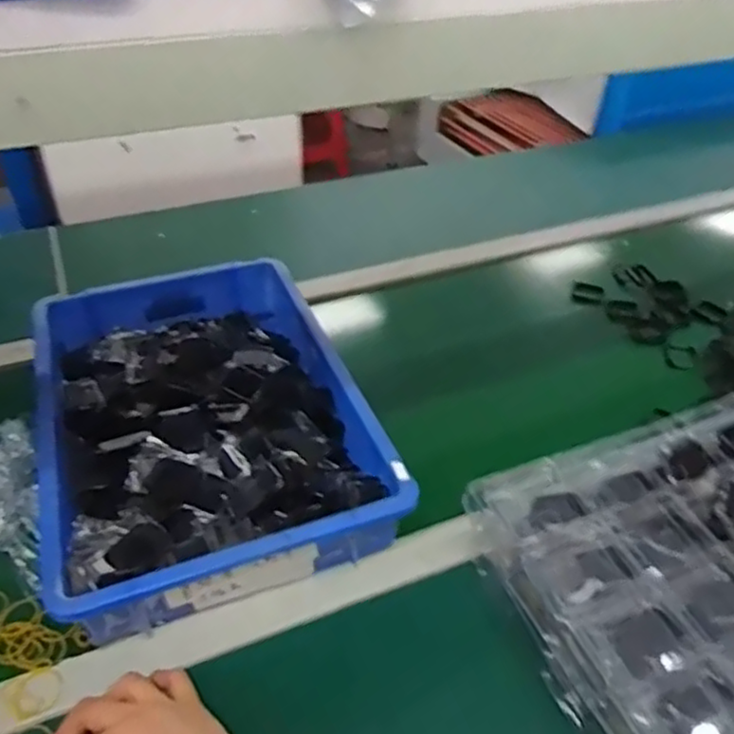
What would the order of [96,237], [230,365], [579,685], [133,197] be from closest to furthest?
[579,685], [230,365], [96,237], [133,197]

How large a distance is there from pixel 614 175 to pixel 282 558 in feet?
3.825

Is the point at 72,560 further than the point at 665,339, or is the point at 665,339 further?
the point at 665,339

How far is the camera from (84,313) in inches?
32.30

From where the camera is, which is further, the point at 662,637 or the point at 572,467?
the point at 572,467

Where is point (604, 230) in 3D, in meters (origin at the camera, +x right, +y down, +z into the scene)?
(0.380, -0.218, 1.096)

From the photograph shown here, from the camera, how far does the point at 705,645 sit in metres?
0.466

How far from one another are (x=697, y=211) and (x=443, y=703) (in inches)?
36.64

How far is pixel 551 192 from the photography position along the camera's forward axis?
1.332 m

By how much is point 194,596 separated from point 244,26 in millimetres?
415

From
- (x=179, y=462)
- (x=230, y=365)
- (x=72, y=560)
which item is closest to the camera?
(x=72, y=560)

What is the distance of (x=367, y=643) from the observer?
0.633m

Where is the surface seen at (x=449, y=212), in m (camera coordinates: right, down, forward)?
(0.148, -0.275, 1.223)

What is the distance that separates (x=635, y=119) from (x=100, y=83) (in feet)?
4.853

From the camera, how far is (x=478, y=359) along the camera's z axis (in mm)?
842

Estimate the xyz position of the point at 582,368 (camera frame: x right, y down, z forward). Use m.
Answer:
(0.260, 0.002, 0.824)

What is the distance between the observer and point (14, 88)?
0.962 feet

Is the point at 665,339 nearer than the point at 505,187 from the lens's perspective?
Yes

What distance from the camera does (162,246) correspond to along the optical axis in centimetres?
106.3

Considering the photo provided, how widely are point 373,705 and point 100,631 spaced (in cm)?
24.6

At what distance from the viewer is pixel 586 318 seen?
916 mm

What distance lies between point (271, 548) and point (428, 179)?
0.848 meters

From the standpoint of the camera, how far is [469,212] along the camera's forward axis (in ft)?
4.057
